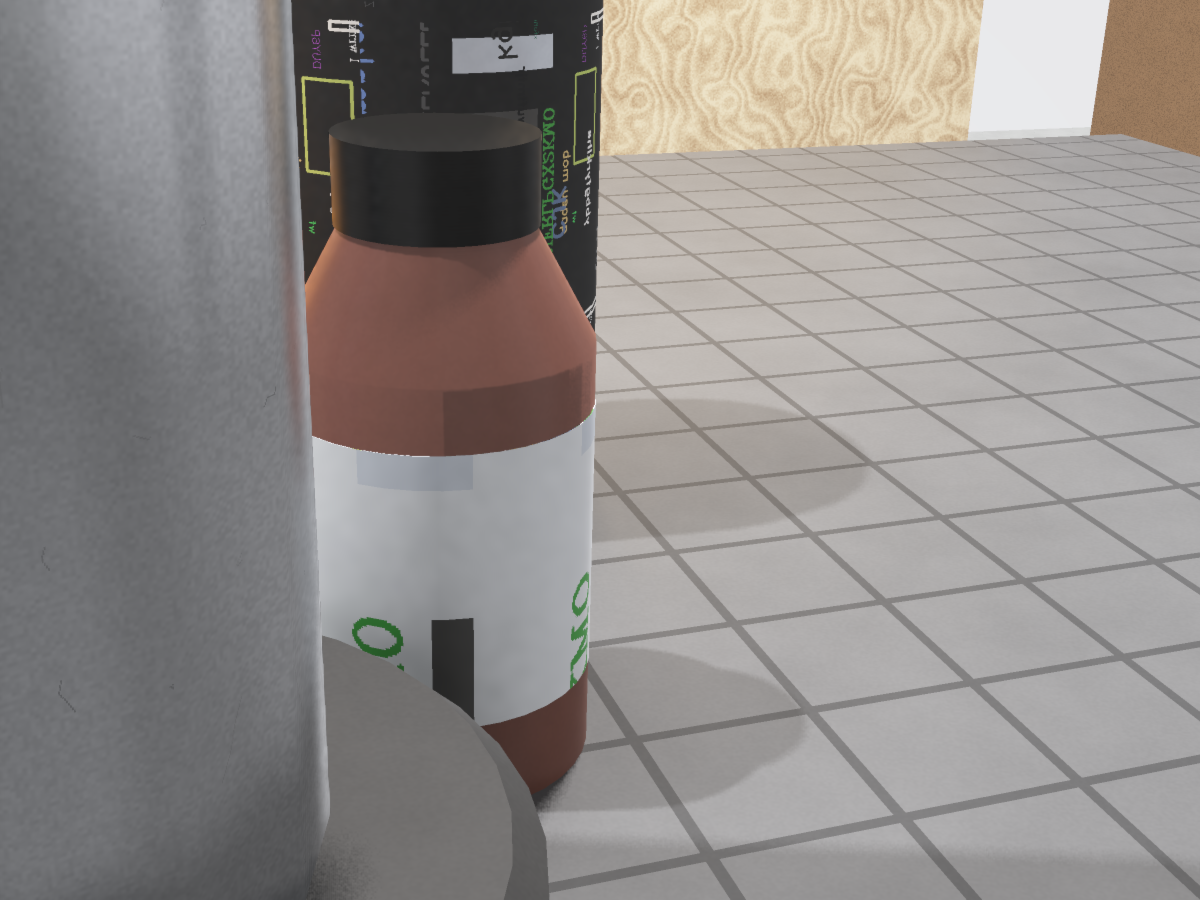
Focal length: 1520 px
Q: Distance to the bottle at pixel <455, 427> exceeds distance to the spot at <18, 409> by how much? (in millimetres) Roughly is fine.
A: 92 millimeters
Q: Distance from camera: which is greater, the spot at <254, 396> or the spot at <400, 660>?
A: The spot at <400, 660>
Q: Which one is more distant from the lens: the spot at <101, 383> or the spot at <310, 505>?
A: The spot at <310, 505>
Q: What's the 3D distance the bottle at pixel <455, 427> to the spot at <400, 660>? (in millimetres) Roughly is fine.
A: 37 millimeters
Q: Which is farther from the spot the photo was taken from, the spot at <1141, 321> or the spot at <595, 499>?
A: The spot at <1141, 321>
